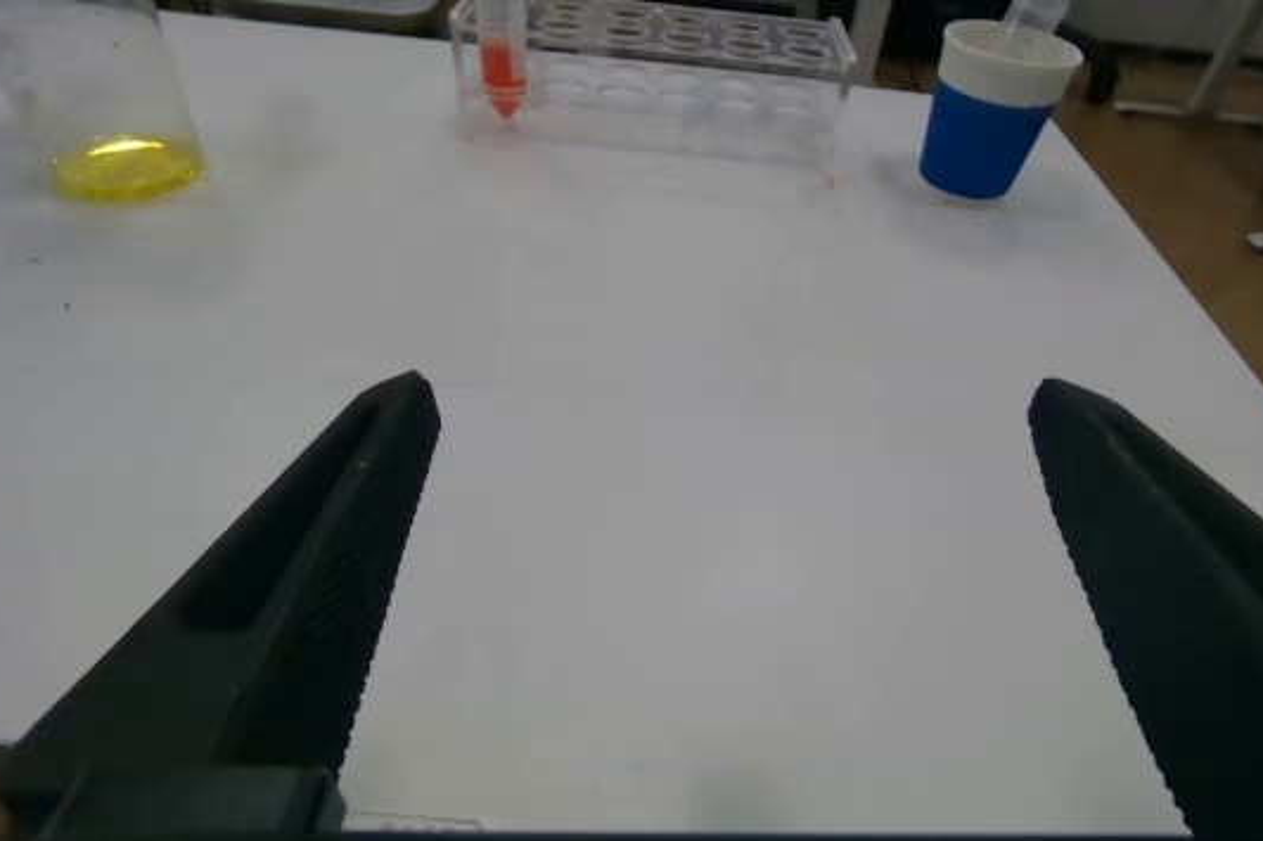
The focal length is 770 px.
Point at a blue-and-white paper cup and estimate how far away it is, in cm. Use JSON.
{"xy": [1001, 91], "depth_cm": 43.0}
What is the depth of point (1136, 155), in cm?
243.5
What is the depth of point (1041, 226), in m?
0.48
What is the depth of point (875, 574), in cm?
27.4
